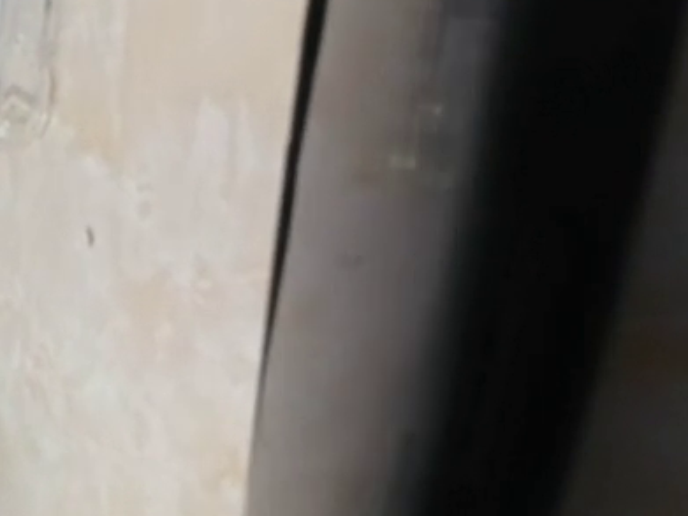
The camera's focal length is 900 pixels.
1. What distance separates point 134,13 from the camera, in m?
It's roughly 0.184 m from the lens.
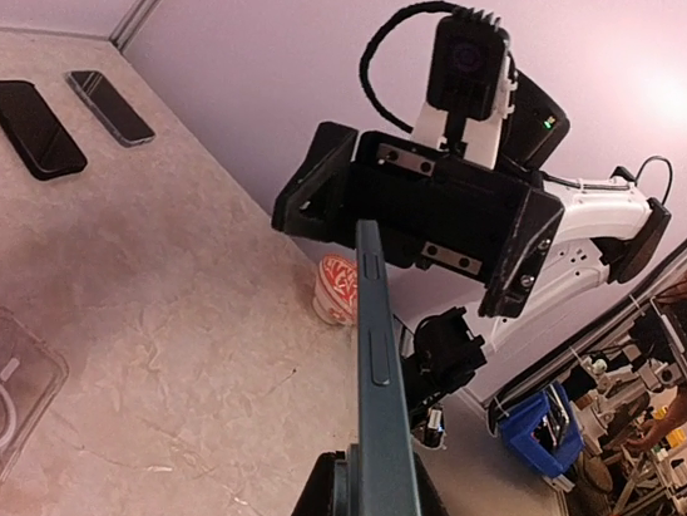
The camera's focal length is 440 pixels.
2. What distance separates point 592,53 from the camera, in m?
It's roughly 0.576 m from the lens.
